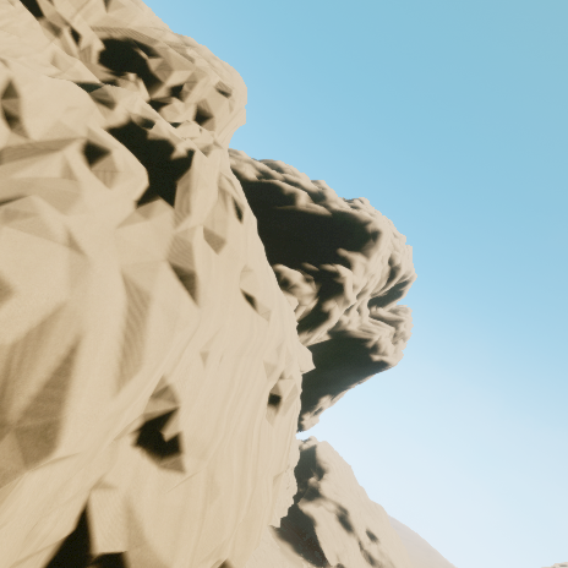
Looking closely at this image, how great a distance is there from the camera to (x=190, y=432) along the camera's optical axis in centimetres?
938

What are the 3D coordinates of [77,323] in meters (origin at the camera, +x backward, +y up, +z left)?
(-7.01, -0.69, 3.58)

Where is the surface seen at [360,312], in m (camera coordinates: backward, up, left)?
(-39.57, -2.91, -7.89)

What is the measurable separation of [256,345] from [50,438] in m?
6.80

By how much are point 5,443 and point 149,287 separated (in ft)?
12.3

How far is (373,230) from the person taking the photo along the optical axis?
33.0 m

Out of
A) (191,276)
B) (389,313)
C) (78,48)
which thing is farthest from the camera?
(389,313)

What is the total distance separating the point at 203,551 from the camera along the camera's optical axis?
9.67 m

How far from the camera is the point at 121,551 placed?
8.24 metres

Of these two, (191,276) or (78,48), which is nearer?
(191,276)

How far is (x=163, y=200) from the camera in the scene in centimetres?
1094

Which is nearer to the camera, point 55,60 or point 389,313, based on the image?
point 55,60

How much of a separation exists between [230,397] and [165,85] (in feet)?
45.4

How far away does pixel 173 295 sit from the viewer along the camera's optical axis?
8.78 meters

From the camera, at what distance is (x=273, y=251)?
29.5 m

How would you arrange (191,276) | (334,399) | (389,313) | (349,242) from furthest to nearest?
(334,399) → (389,313) → (349,242) → (191,276)

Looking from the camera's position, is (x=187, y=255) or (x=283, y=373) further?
(x=283, y=373)

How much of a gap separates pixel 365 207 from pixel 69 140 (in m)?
29.3

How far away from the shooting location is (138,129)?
1290 centimetres

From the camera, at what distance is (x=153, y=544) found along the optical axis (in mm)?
8638

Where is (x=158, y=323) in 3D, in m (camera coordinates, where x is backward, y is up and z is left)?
(-8.02, -0.80, 2.51)

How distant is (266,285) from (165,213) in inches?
154

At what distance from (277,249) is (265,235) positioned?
4.46ft
